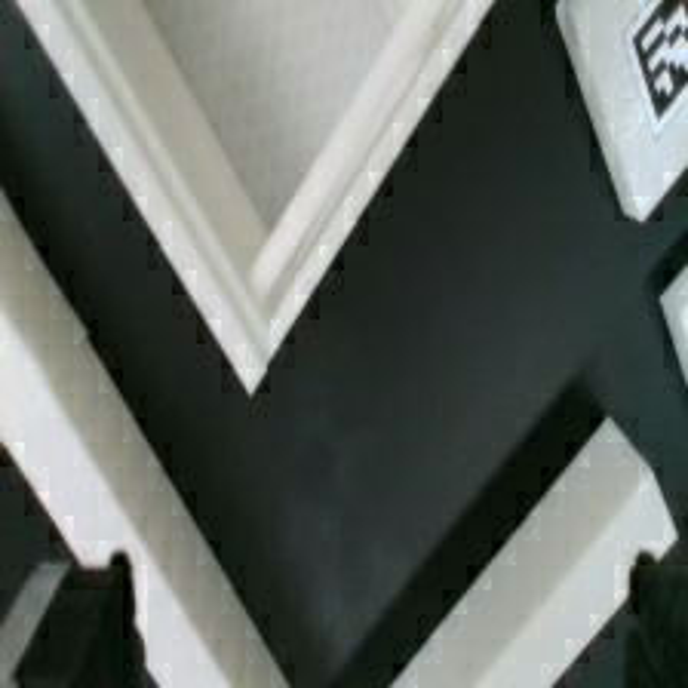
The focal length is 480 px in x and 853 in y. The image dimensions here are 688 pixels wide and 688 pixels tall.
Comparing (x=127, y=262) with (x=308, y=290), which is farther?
(x=127, y=262)

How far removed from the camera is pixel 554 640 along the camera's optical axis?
18.4cm

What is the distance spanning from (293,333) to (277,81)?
0.178ft

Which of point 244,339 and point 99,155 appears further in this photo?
point 99,155

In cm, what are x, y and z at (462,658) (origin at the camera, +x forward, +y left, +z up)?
(19.7, -4.6, -7.3)

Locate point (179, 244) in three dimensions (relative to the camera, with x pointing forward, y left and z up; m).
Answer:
(0.126, 0.044, 0.014)

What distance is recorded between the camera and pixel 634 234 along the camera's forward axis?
19.3 cm

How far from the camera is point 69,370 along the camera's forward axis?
0.173m

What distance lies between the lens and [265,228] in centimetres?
18.1

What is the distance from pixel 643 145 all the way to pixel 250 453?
16.3 centimetres

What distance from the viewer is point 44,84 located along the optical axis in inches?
6.83

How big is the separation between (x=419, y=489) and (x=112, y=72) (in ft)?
0.470

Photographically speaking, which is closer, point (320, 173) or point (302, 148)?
point (320, 173)

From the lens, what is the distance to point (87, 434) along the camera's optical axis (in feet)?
0.555

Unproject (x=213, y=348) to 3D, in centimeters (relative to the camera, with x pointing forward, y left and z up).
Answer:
(19.2, 5.4, -0.2)

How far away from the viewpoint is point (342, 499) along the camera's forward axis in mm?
206

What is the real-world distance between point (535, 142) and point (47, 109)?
0.591 feet

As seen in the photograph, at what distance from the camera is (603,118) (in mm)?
175

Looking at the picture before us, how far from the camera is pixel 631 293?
19.7 cm

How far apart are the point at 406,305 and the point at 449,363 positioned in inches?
0.90

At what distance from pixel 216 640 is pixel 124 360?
71 mm
